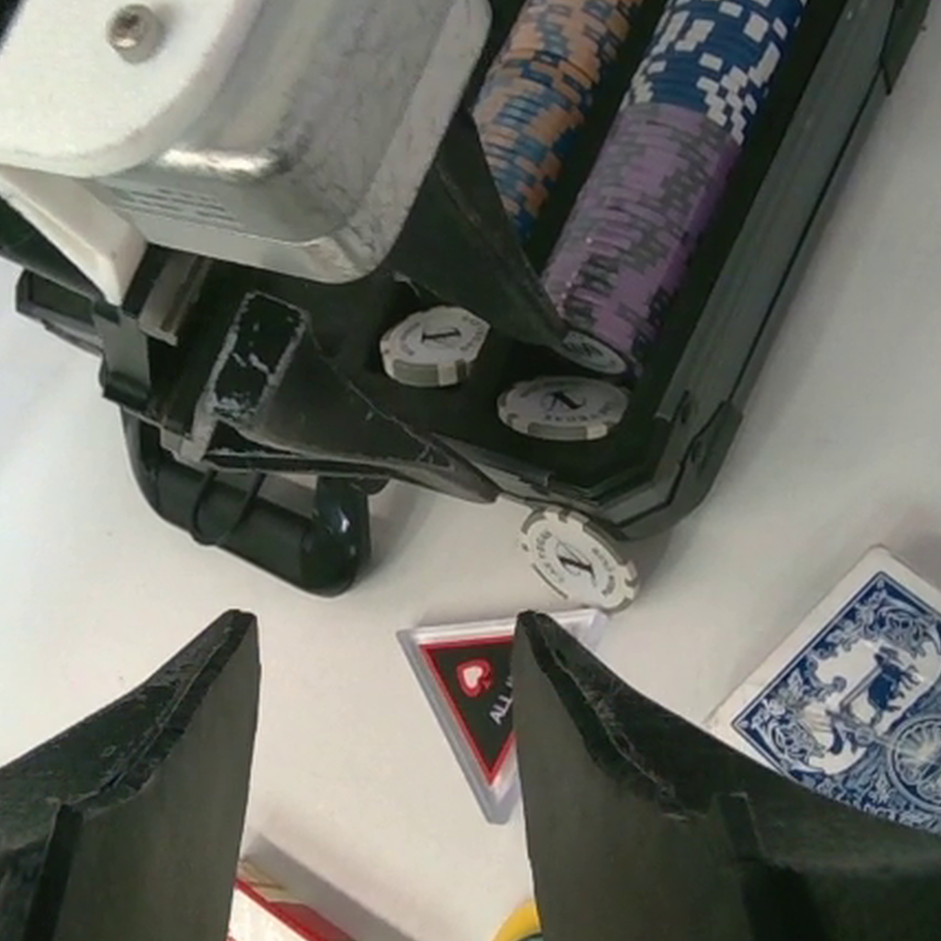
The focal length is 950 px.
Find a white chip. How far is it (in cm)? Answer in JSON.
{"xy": [436, 344], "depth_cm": 30.1}
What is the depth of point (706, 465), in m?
0.271
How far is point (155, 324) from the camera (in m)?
0.154
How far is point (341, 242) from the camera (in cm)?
10.6
